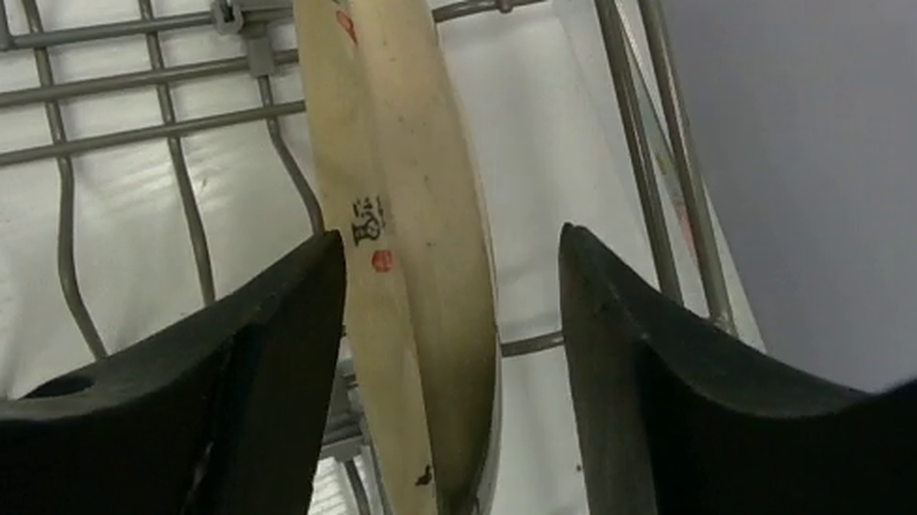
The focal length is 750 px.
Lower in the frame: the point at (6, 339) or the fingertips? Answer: the point at (6, 339)
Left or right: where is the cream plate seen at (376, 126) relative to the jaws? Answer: left
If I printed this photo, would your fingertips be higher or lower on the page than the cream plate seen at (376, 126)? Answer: lower
